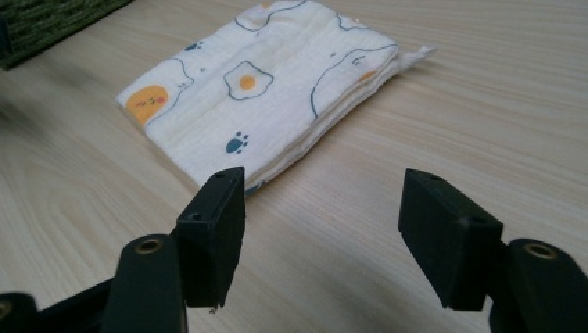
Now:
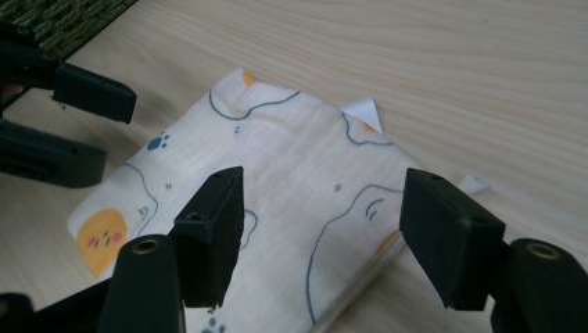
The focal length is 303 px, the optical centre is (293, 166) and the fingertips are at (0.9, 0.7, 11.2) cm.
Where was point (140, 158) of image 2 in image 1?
[181, 55]
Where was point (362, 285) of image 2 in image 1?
[353, 100]
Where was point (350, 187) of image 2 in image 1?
[341, 52]
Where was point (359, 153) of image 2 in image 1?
[348, 34]
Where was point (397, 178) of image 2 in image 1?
[374, 43]
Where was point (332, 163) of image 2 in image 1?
[328, 42]
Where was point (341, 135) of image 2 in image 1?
[335, 26]
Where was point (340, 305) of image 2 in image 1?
[337, 109]
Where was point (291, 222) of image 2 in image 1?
[298, 77]
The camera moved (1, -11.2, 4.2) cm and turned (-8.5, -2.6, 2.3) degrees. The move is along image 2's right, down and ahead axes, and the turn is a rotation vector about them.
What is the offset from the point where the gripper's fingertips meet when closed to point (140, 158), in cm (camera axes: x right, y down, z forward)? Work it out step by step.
Match in image 1: (181, 55)
Lens distortion: small
With the camera's turn undone = (181, 55) rotated by (8.5, 2.6, -2.3) degrees = (184, 8)
Shift in y = 8 − 158 = -150 px
Pixels from centre = 8 − 166 = -158 px
Depth = (focal length × move down − pixels from centre × move ahead) ÷ shift = (303 × (-11.2) − (-158) × 4.2) ÷ (-150) = (-3393.6 − (-663.6)) ÷ (-150) = -2730 ÷ (-150) = 18.2 cm
Right of the camera = (x − centre x) × depth ÷ focal length = (140 − 293) × 18.2 ÷ 303 = -9.2 cm
Down from the camera = (y − centre y) × depth ÷ focal length = (158 − 166) × 18.2 ÷ 303 = -0.5 cm
From the fingertips = (right, down, depth) − fingertips = (-9.2, -0.5, 18.2) − (0.9, 0.7, 11.2) = (-10.1, -1.2, 7.0) cm
Between the fingers? no
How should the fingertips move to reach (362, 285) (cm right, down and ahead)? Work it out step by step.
Match in image 1: (353, 100)
Lens distortion: small
With the camera's turn undone = (353, 100) rotated by (8.5, 2.6, -2.3) degrees = (367, 47)
Shift in y = 47 − 285 = -238 px
Pixels from centre = 47 − 166 = -119 px
Depth = (focal length × move down − pixels from centre × move ahead) ÷ shift = (303 × (-11.2) − (-119) × 4.2) ÷ (-238) = (-3393.6 − (-499.8)) ÷ (-238) = -2893.8 ÷ (-238) = 12.2 cm
Right of the camera = (x − centre x) × depth ÷ focal length = (362 − 293) × 12.2 ÷ 303 = 2.8 cm
Down from the camera = (y − centre y) × depth ÷ focal length = (285 − 166) × 12.2 ÷ 303 = 4.8 cm
From the fingertips = (right, down, depth) − fingertips = (2.8, 4.8, 12.2) − (0.9, 0.7, 11.2) = (1.9, 4.1, 1.0) cm
Between the fingers? no
